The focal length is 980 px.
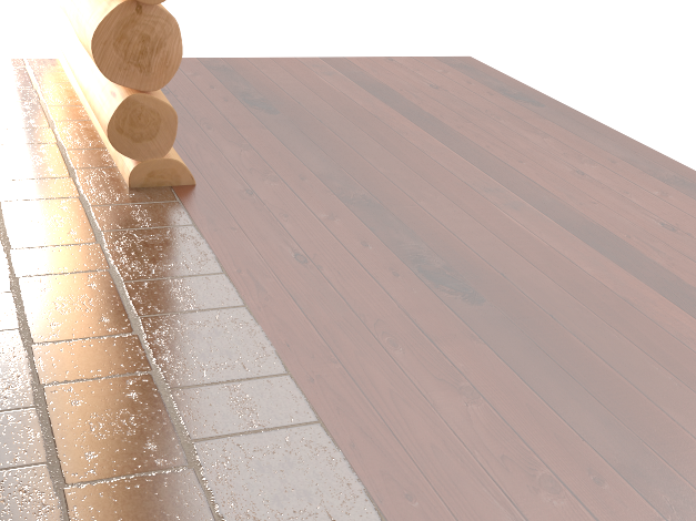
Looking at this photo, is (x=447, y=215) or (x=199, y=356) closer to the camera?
(x=199, y=356)

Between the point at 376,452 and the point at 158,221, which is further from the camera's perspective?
the point at 158,221

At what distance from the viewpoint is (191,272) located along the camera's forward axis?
398cm

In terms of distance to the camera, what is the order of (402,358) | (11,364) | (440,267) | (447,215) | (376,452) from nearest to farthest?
1. (376,452)
2. (11,364)
3. (402,358)
4. (440,267)
5. (447,215)

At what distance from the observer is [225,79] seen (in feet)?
22.4

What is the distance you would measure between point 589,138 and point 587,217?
1471mm

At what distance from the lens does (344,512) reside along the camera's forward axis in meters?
2.66

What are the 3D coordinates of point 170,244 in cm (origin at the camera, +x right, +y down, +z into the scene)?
(-76, -7, 421)

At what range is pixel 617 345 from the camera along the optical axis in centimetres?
369

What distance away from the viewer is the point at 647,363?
3.58m

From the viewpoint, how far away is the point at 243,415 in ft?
10.0

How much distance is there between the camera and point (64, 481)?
2.68 metres

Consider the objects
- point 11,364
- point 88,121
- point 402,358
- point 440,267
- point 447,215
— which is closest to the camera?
point 11,364

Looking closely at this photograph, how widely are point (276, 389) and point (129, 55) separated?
2033mm

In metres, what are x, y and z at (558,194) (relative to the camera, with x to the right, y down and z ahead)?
(1.11, -0.35, 5.21)

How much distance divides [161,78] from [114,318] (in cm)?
150

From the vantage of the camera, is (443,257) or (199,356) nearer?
(199,356)

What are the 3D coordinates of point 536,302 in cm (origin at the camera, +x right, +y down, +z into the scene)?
(77, 17, 398)

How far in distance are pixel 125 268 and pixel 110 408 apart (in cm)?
103

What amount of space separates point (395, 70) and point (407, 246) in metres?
3.37

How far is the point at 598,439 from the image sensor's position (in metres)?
3.09

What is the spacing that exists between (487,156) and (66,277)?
2.75m

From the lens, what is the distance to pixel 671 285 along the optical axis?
424 centimetres
